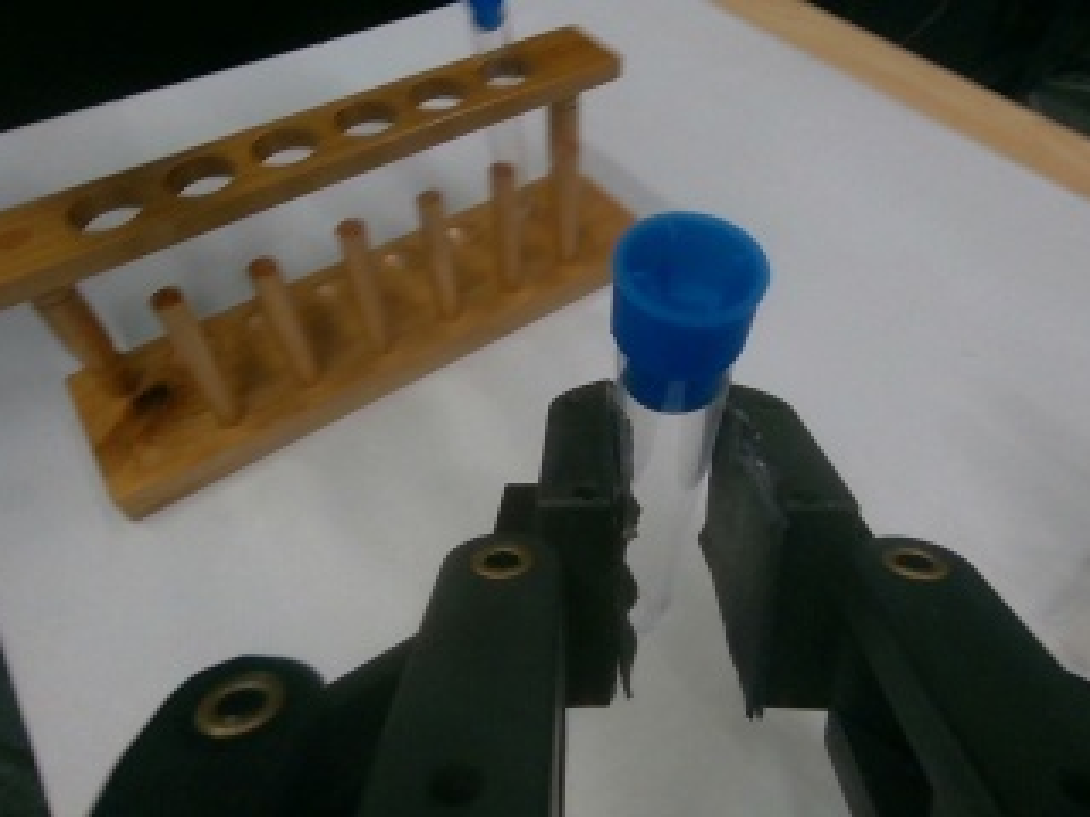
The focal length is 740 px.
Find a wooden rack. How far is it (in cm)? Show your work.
Position in the image: (253, 372)
Edge pixels: (269, 122), (362, 403)
Apparent size = sqrt((362 - 269)^2 + (403 - 122)^2) = 296 px
Physical size ≈ 10.5 cm
Distance = focal length * physical size / apparent size = 740 * 10.5 / 296 = 26.2 cm
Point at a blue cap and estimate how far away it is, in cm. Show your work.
Position in the image: (689, 263)
Edge pixels: (691, 212), (691, 410)
Apparent size = 410 - 212 = 198 px
Physical size ≈ 1.9 cm
Distance = focal length * physical size / apparent size = 740 * 1.9 / 198 = 7.1 cm
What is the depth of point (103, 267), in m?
0.225
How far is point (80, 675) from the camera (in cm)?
22.5
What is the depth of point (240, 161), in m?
0.248
